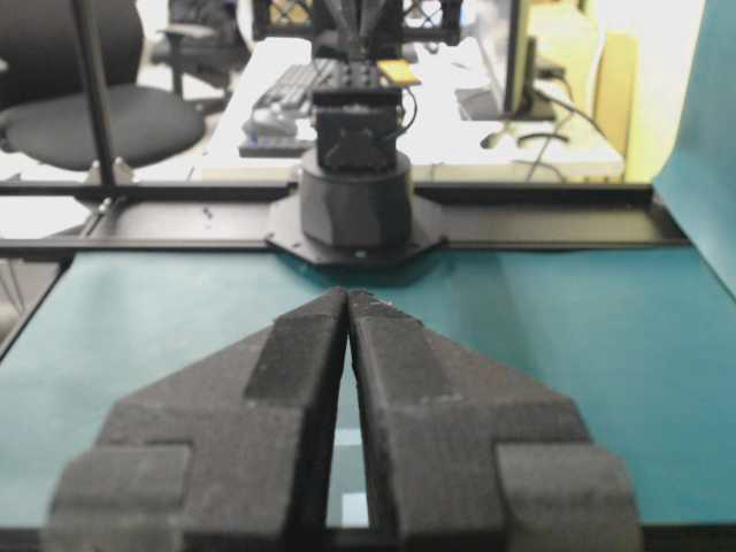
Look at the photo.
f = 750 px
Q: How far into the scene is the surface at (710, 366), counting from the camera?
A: about 57.7 cm
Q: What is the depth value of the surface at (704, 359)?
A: about 58.4 cm
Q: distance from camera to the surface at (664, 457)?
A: about 48.3 cm
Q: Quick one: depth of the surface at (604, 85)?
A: about 158.4 cm
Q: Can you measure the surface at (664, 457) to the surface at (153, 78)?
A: about 252.6 cm
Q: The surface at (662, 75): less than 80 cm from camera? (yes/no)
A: no
